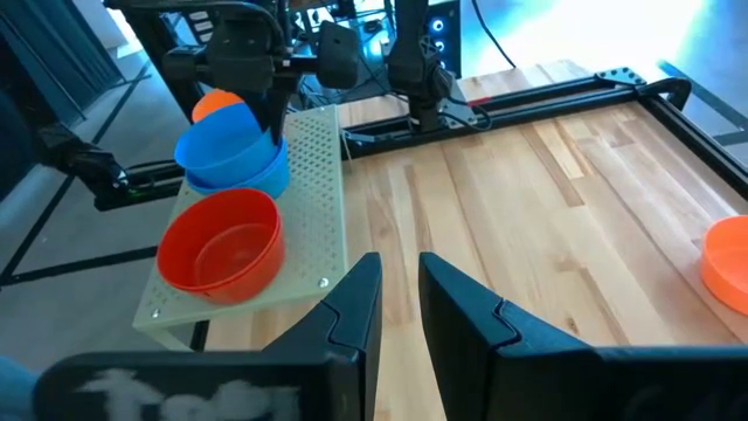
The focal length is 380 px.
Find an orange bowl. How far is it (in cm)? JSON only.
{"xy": [726, 241], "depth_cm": 43.6}
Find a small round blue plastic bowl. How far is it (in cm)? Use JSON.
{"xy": [206, 150], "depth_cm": 45.2}
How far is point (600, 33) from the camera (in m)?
2.45
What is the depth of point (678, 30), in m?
2.30
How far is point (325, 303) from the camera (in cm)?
7.5
